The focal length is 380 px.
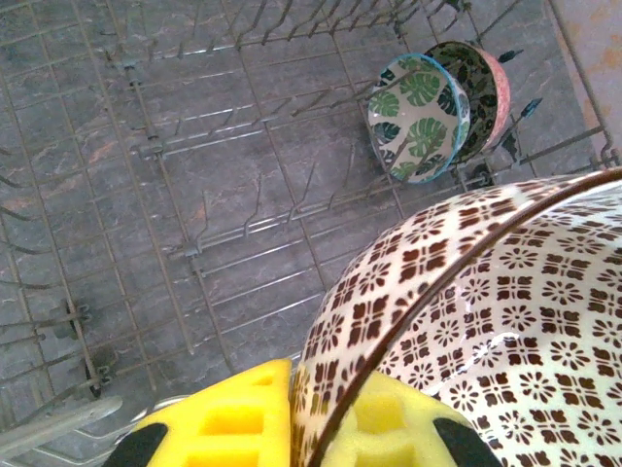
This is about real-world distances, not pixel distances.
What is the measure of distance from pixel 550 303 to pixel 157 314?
12.80 inches

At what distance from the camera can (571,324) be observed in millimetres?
118

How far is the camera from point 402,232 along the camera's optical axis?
0.259 feet

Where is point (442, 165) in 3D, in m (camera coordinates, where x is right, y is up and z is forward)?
(0.127, 0.064, 0.356)

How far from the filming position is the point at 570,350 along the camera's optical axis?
12.0cm

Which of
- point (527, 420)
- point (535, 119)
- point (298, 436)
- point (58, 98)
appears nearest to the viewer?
point (298, 436)

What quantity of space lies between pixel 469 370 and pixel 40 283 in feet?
1.169

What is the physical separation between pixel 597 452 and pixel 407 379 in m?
0.057

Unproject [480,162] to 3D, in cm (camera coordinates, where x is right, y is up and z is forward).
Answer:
(22.5, 9.2, 49.2)

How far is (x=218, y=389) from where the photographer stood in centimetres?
7.4

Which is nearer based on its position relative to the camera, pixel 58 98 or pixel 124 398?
pixel 124 398

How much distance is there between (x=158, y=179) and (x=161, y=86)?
102mm

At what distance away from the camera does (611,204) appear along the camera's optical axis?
0.083 metres

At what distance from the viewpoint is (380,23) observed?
0.485 meters

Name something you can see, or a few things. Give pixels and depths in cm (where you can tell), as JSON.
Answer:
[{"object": "teal leaf bowl", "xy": [418, 117], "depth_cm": 41.9}, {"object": "pink-outside bowl", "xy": [483, 89], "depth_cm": 33.9}, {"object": "grey wire dish rack", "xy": [243, 213]}]

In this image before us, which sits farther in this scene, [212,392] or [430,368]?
[430,368]

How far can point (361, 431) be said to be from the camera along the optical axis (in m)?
0.060

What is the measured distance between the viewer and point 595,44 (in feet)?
1.914
